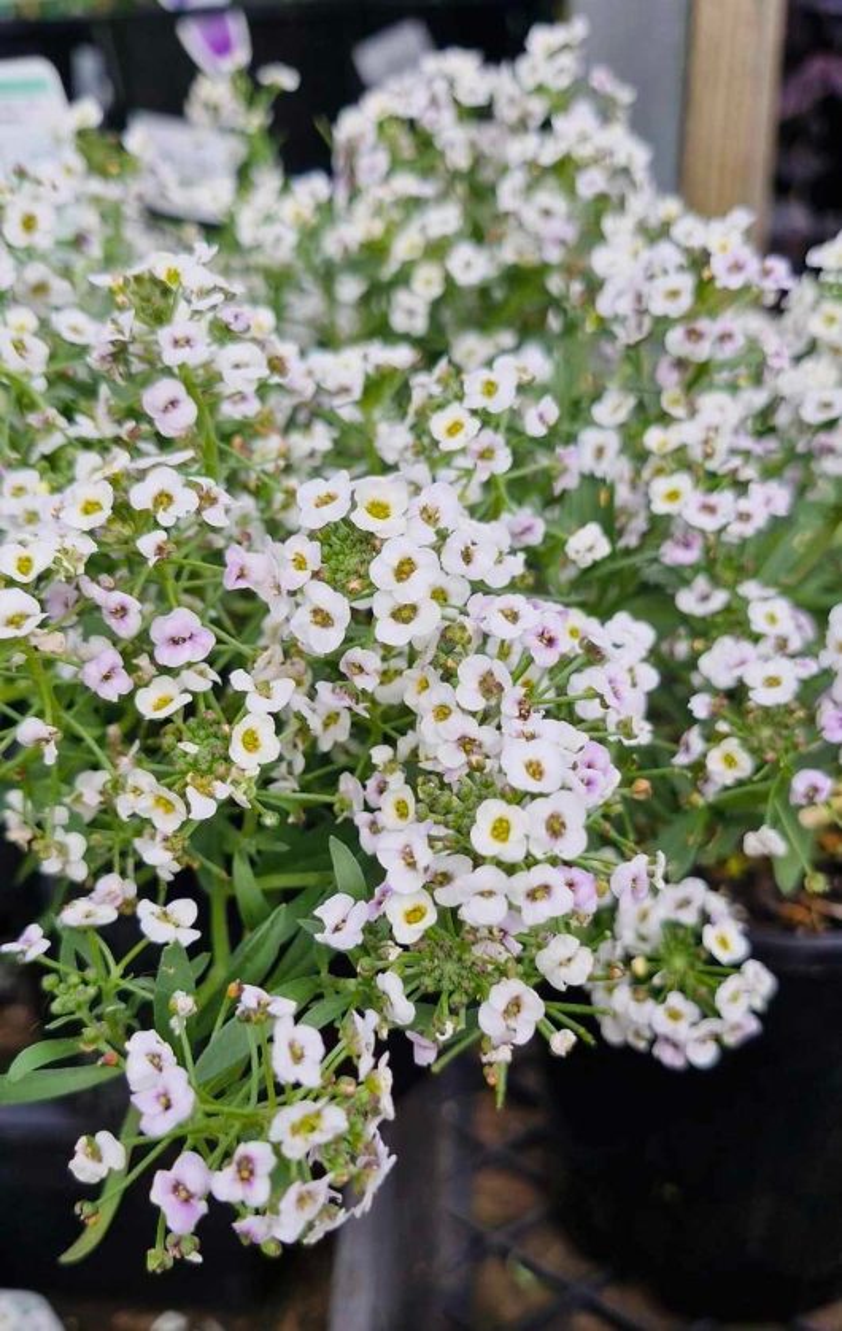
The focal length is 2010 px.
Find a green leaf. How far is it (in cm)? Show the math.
Position in the image: (107, 1204)
Edges: (72, 1265), (139, 1115)
Span in the image = √((139 - 72)² + (1265 - 1115)²) = 164 px
Real span ≈ 1.9 cm
Distance = focal length × real span / span in the image = 2010 × 1.9 / 164 = 23.3 cm
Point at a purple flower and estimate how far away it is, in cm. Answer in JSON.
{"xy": [183, 1192], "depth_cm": 22.8}
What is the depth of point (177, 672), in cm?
26.4
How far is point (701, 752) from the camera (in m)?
0.28
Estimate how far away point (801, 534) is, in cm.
31.8
